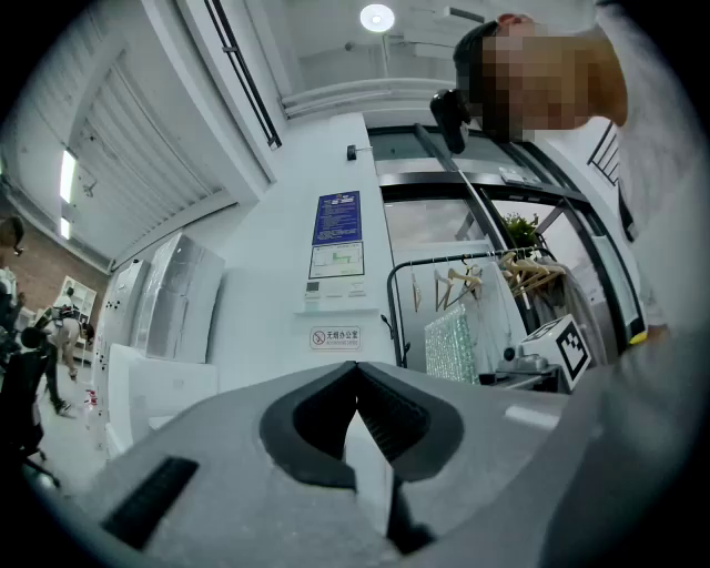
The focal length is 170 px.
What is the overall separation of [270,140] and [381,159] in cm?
167.8

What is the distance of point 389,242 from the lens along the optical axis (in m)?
0.928

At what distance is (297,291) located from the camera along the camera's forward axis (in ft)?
2.832

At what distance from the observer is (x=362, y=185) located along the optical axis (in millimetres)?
1178

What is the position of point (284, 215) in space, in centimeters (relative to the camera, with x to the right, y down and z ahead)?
(-54.4, -49.7, 118.8)

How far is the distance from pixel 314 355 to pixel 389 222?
1.295 metres

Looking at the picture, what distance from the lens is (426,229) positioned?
4.743 feet

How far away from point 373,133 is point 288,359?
398.1 cm

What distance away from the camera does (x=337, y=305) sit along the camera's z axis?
795 millimetres

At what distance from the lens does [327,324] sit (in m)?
0.810

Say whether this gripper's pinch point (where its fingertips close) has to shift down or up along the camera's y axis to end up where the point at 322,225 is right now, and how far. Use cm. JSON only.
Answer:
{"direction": "up", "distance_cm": 40.7}

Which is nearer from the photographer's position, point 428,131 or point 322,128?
point 322,128

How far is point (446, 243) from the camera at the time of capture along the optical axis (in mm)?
1288

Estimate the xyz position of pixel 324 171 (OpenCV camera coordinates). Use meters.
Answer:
(-0.281, -0.996, 1.361)

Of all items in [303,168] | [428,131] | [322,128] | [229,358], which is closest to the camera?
[229,358]

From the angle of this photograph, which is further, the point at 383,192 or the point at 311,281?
the point at 383,192

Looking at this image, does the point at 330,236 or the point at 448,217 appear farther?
the point at 448,217

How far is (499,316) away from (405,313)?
49.7cm

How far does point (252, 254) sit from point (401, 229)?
124.7 cm

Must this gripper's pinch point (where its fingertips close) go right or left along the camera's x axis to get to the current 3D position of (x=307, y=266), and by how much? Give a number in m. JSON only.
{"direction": "left", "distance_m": 0.276}

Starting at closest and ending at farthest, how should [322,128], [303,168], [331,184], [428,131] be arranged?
1. [331,184]
2. [303,168]
3. [322,128]
4. [428,131]

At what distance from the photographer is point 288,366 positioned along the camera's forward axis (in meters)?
0.741

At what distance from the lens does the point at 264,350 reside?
2.584 ft

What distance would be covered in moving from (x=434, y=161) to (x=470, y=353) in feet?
9.692

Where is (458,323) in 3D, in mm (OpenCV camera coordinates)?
(106, 44, 153)

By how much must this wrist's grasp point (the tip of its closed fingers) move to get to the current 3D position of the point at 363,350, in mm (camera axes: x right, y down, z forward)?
(29, 269, 628)

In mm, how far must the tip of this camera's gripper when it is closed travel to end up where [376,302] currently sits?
681
